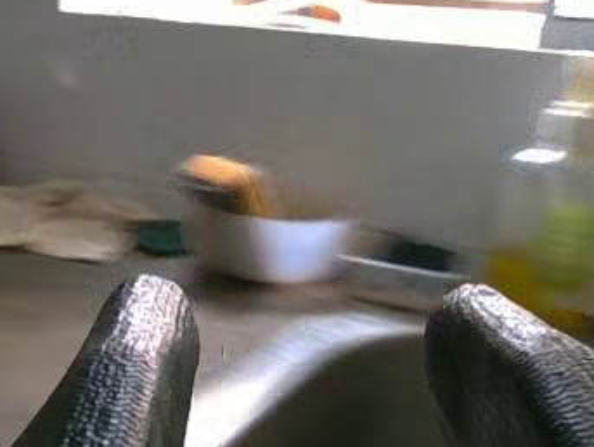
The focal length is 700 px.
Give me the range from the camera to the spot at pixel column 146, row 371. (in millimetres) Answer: 71 mm
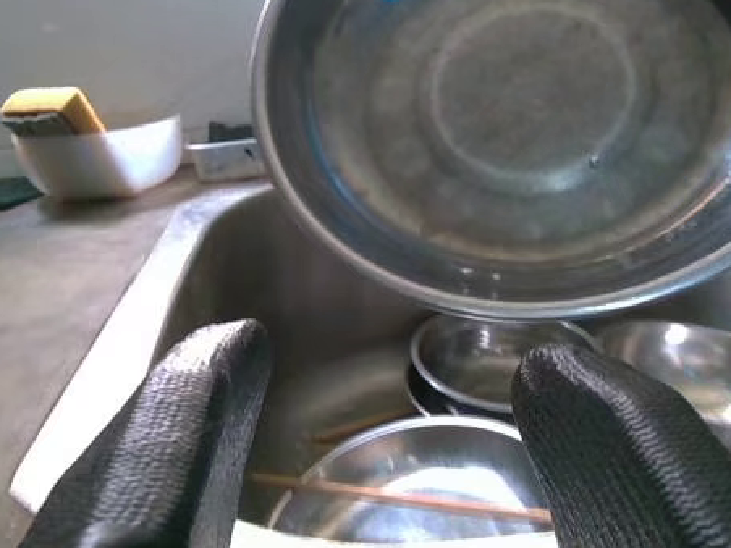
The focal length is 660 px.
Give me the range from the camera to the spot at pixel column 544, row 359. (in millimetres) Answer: 99 mm
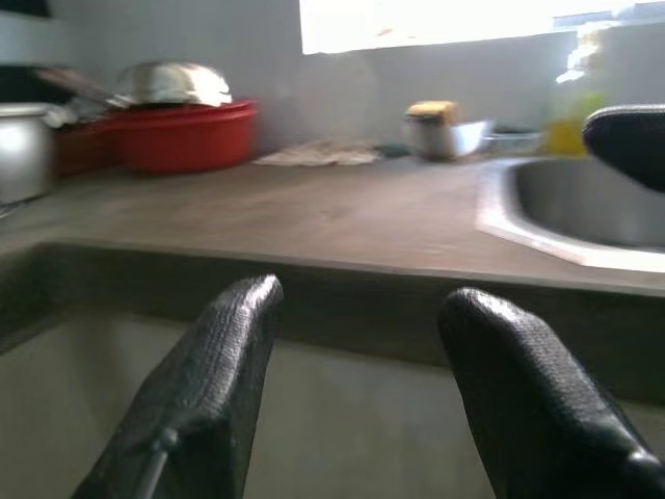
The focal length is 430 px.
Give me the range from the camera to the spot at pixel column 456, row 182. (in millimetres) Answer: 554 mm
